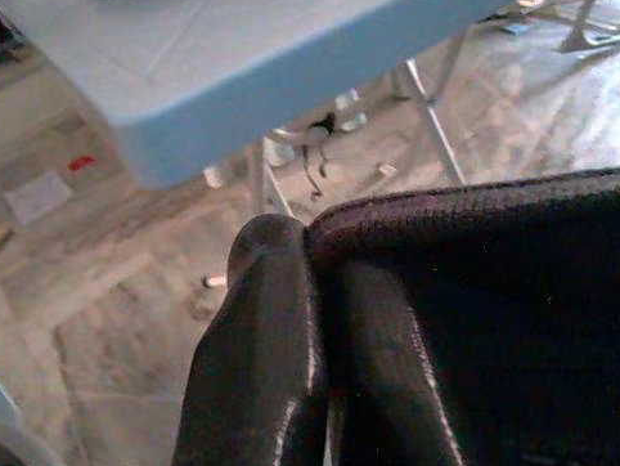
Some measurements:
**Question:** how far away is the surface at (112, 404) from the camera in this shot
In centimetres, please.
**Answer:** Depth: 101.3 centimetres.

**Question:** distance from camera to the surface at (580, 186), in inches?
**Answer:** That's 2.8 inches.

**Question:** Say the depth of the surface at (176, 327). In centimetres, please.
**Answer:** It's 112.6 centimetres away.

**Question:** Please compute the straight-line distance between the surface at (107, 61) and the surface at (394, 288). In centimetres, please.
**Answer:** Roughly 32.0 centimetres in a straight line.

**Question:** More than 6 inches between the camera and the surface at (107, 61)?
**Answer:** Yep.

